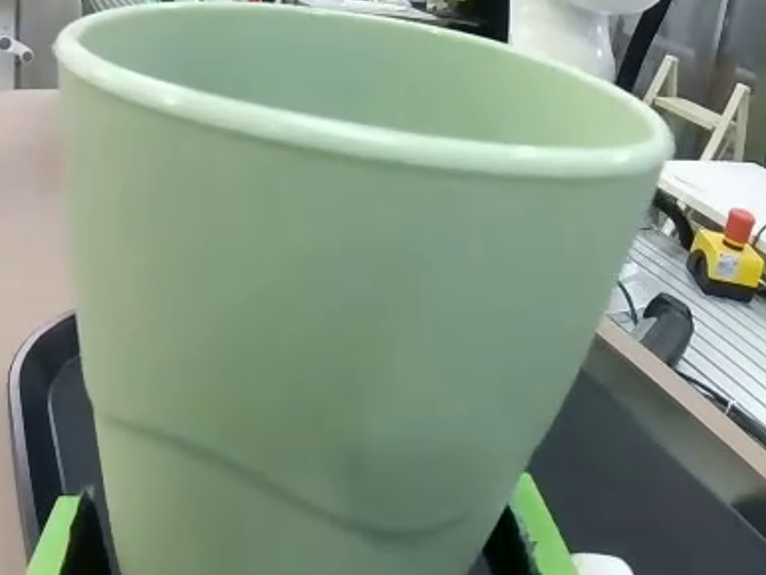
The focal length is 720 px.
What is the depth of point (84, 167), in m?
0.08
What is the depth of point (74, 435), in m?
0.24
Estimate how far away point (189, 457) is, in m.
0.09
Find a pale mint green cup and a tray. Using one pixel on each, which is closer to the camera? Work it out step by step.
Pale mint green cup: at (352, 227), depth ≈ 6.6 cm
Tray: at (624, 498), depth ≈ 24.4 cm
Compare the depths: 6.6 < 24.4
Answer: pale mint green cup
